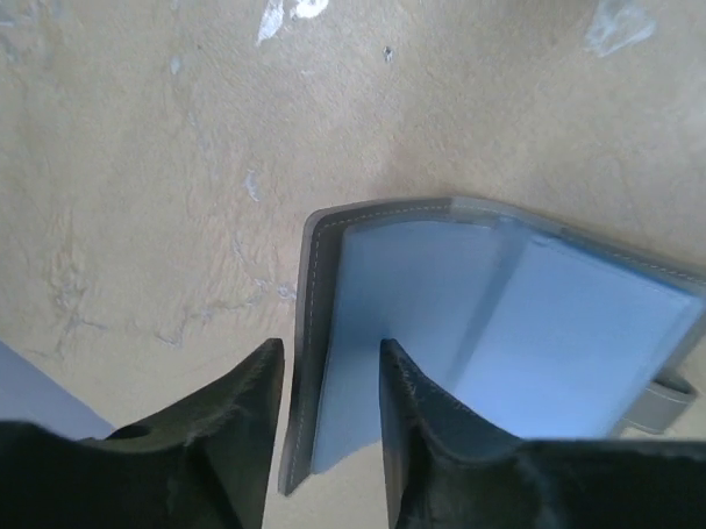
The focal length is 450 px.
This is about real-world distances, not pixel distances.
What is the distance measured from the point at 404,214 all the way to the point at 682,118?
87 millimetres

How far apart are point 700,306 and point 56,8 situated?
25.2cm

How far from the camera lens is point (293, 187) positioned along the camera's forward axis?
0.18 m

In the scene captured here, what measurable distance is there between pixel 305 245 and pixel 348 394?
0.190ft

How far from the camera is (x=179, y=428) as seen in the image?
0.249ft

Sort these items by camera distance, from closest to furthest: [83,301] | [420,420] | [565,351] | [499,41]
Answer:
1. [420,420]
2. [499,41]
3. [565,351]
4. [83,301]

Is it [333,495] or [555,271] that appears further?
[333,495]

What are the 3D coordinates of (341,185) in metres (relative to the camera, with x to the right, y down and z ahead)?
(-0.004, -0.030, 0.174)

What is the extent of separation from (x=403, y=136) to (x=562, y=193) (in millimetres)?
58

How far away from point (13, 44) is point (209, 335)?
0.15 meters

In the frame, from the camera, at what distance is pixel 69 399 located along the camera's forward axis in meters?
0.30

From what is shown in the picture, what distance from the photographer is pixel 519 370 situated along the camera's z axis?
0.550 feet

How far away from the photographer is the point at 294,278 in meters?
0.20

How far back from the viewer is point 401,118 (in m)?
0.16

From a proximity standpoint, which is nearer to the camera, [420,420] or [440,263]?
[420,420]

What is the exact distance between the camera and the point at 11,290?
0.872 ft

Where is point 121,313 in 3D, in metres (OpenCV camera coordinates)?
(-0.126, 0.027, 0.246)

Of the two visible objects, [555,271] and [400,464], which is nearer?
[400,464]

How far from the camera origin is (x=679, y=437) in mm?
181

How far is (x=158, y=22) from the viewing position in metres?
0.17

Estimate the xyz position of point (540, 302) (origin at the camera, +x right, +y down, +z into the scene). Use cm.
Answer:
(6.5, 1.3, 15.5)

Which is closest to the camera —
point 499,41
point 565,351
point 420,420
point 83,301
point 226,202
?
point 420,420
